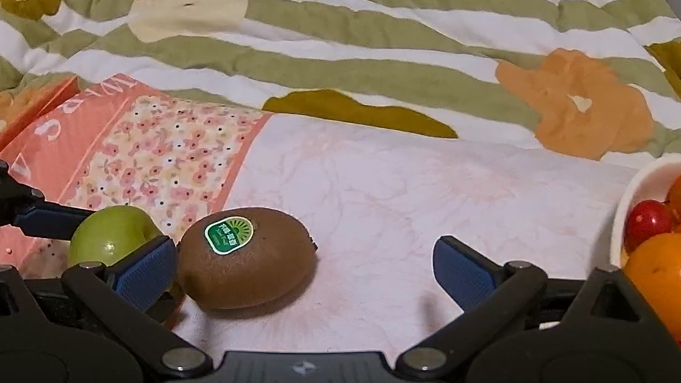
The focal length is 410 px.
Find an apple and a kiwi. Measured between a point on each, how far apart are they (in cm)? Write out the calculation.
Apple: pixel (108, 236), depth ≈ 16.5 cm
Kiwi: pixel (246, 257), depth ≈ 17.0 cm
Difference across the image ≈ 6.3 cm
Depth difference = 17.0 - 16.5 = 0.5 cm
Total distance = √(difference across the image² + depth difference²) = √(6.3² + 0.5²) = 6.3 cm
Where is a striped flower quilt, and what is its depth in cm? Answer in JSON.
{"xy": [296, 25], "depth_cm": 65.9}
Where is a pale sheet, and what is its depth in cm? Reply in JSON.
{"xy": [406, 189], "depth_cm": 22.8}
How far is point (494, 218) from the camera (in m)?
0.209
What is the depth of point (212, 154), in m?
0.256
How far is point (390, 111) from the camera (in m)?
0.523
